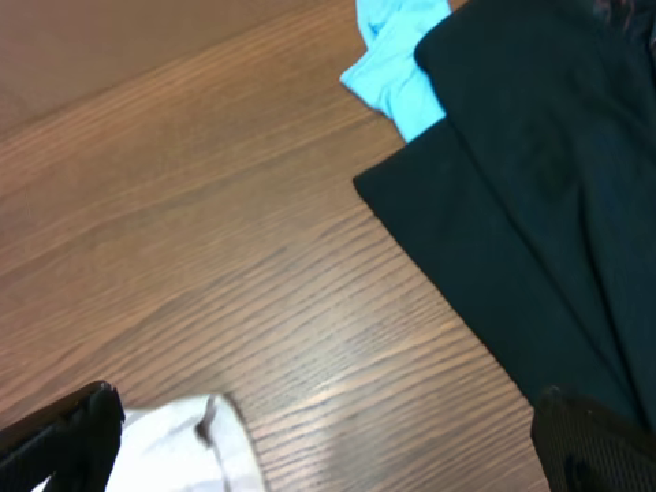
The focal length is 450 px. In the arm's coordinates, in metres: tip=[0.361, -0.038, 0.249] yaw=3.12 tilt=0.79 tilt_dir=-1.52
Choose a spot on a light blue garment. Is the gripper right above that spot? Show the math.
Light blue garment: at (387, 79)
Going straight down, the gripper lands at: (350, 408)
Offset right in the image ≈ 0.040 m
Offset up in the image ≈ 0.301 m
Image right, in the arm's axes = (cos(yaw), sin(yaw)) = (cos(3.12), sin(3.12)) = (-1.000, 0.022)
Image up, in the arm's axes = (-sin(yaw), cos(yaw)) = (-0.022, -1.000)
Move = offset right × image right + offset up × image up = 0.040 × (-1.000, 0.022) + 0.301 × (-0.022, -1.000) = (-0.047, -0.300) m
New position = tip + move = (0.361, -0.038) + (-0.047, -0.300) = (0.314, -0.338) m
Length of the move = √((-0.047)² + (-0.300)²) = 0.304 m
Lined up (within 0.02 m)? 0.304 ≥ 0.02, so no
